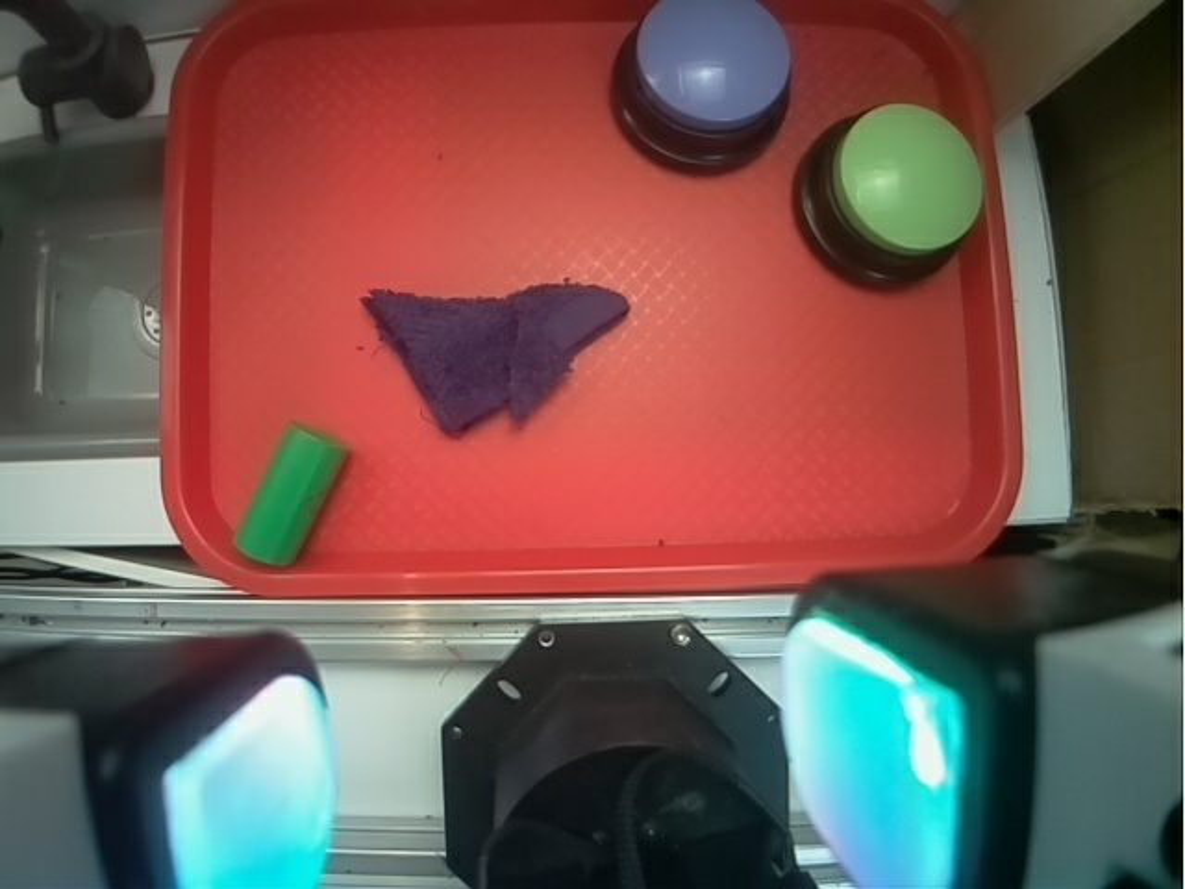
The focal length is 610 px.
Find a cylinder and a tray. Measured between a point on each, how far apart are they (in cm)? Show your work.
Cylinder: pixel (291, 495), depth ≈ 26.8 cm
Tray: pixel (778, 502), depth ≈ 29.2 cm
Difference in the image plane ≈ 22.4 cm
Depth difference = 29.2 − 26.8 = 2.4 cm
Total distance = √(difference in the image plane² + depth difference²) = √(22.4² + 2.4²) = 22.5 cm
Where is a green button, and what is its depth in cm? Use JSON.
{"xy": [904, 180], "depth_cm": 26.6}
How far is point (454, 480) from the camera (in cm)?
29.1
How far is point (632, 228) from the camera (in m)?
0.295
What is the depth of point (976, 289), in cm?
29.0
